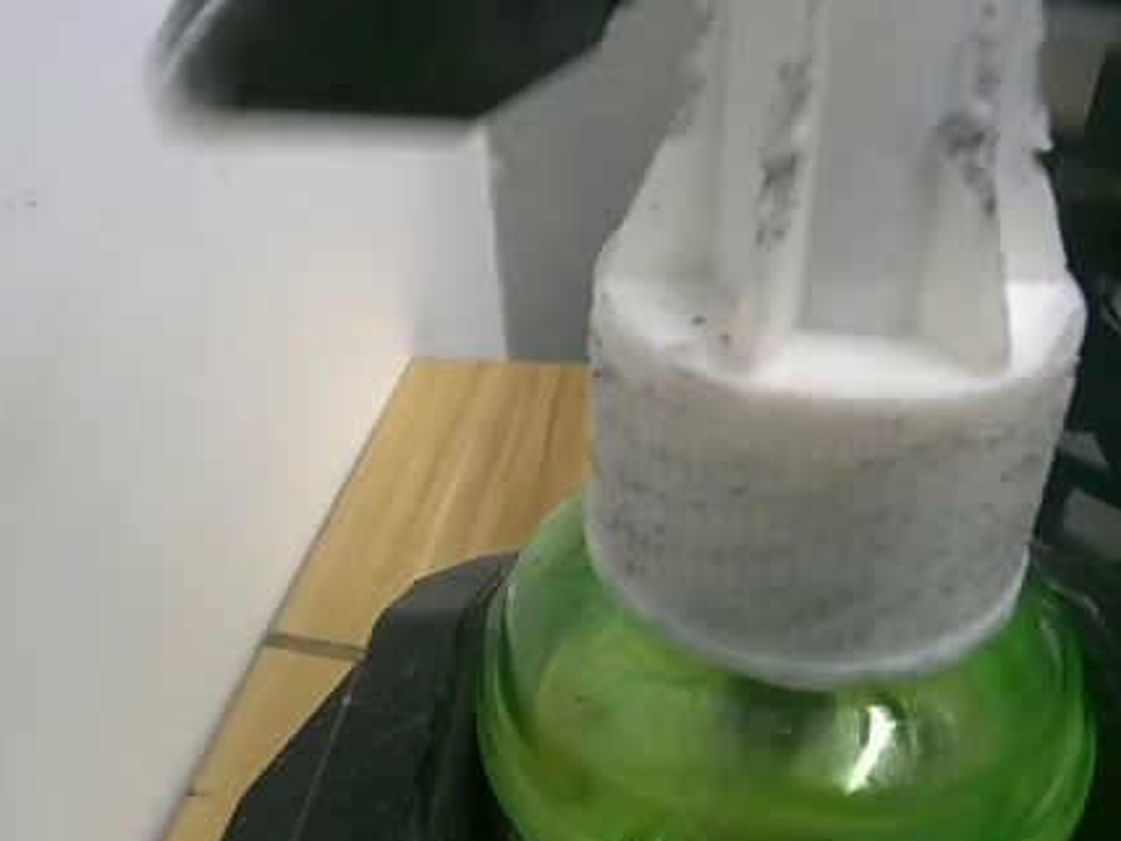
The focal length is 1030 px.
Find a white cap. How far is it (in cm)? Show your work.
Location: (836, 331)
Endpoints: (599, 271), (1071, 284)
Size in pixels = √((1071 - 599)² + (284 - 271)²) = 472 px
True size ≈ 2.6 cm
Depth = focal length × true size / size in pixels = 1030 × 2.6 / 472 = 5.7 cm
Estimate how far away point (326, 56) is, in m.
0.063
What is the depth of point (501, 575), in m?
0.077
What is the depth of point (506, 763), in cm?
6.3
